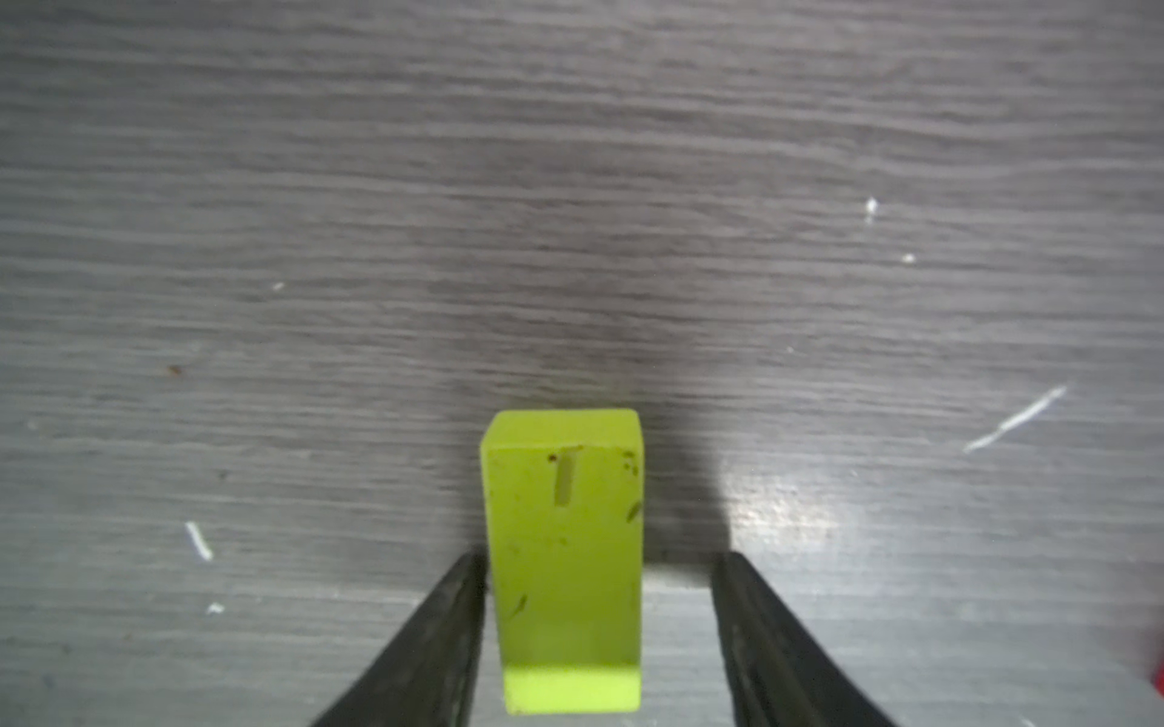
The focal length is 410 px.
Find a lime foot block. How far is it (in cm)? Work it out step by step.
Position in the image: (559, 460)
Edges: (491, 562), (642, 561)
Span in pixels = sqrt((642 - 491)**2 + (562 - 561)**2) = 151 px
Real span ~ 2.9 cm
Depth = focal length * real span / span in pixels = 410 * 2.9 / 151 = 7.9 cm
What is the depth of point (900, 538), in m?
0.09
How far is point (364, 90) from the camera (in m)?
0.07
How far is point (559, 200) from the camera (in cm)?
7.6
